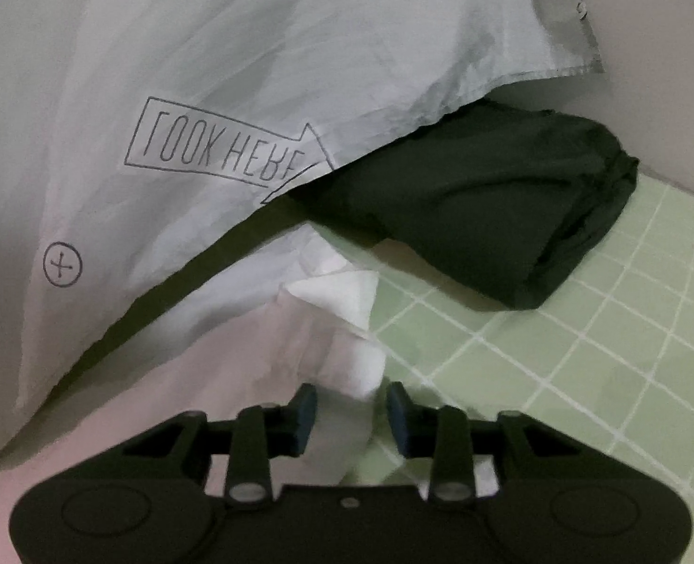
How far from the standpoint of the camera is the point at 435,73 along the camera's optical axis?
8.09 inches

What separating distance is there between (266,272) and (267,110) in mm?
126

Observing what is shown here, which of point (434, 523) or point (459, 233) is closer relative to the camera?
point (434, 523)

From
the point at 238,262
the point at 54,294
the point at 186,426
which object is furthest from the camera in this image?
the point at 238,262

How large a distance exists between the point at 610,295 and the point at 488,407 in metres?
0.109

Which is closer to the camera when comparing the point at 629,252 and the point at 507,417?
the point at 507,417

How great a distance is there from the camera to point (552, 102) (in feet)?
0.929

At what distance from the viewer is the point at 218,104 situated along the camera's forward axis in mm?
152

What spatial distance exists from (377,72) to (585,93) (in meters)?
0.238

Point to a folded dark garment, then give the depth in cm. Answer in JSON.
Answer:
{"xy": [487, 214], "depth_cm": 17.7}

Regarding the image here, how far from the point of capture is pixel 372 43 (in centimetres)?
17.6

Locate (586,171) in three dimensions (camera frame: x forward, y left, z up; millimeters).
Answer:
(186, -161, 78)

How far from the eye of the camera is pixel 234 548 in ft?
0.126

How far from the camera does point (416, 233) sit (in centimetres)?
19.5

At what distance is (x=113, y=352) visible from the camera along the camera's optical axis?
23.6 cm

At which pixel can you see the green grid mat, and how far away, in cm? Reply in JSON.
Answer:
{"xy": [604, 378], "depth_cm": 13.6}

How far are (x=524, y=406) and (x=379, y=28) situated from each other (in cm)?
22.6

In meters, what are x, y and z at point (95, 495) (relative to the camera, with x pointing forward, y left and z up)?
(0.042, 0.047, -0.038)

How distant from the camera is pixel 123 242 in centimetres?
15.6
